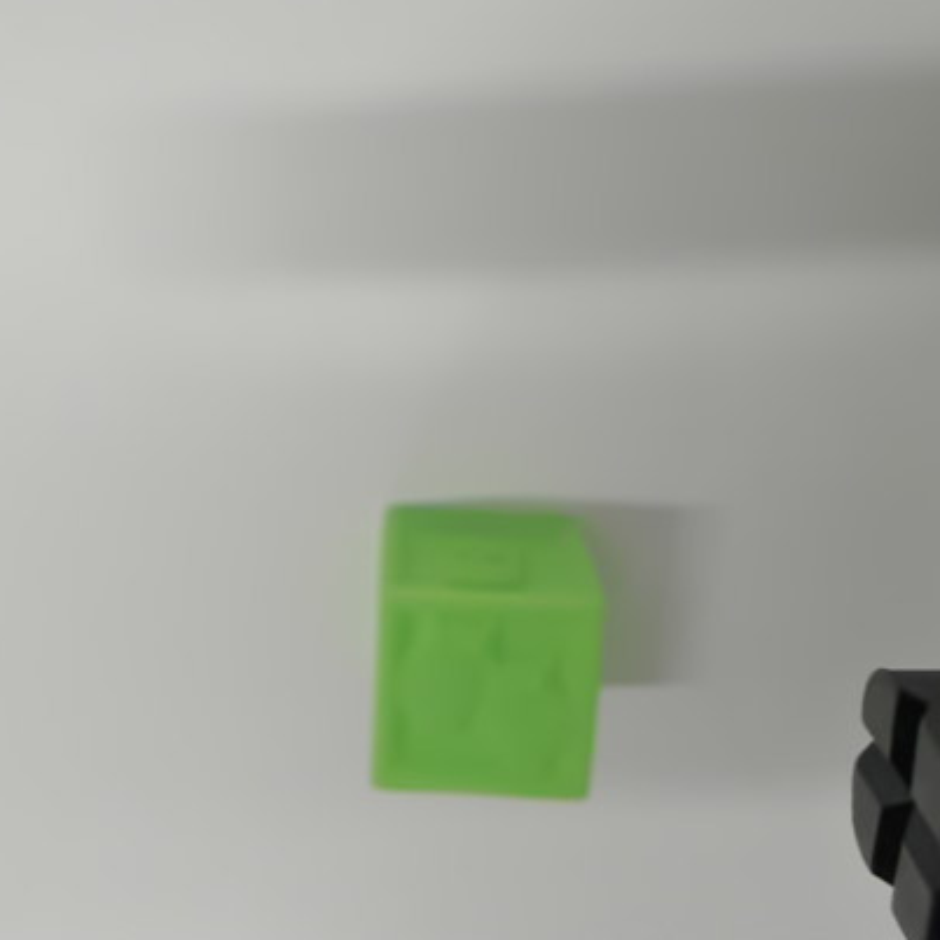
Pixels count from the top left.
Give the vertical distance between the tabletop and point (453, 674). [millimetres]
It's 52 mm up.
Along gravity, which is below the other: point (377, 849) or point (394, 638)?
It's point (377, 849).
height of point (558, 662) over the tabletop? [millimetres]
Its height is 53 mm.
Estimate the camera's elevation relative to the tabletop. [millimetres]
It's 307 mm up.
